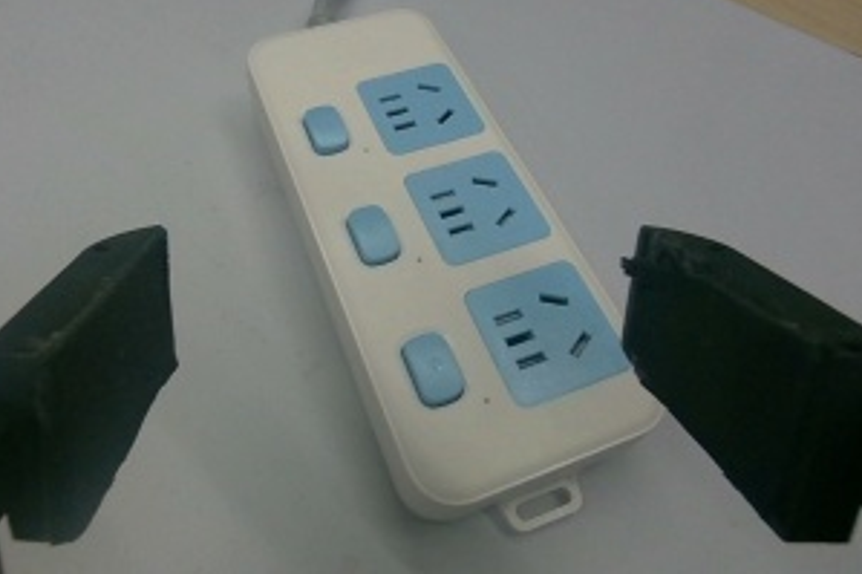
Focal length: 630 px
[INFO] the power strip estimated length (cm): 17
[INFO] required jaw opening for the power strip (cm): 7
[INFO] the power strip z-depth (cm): 17
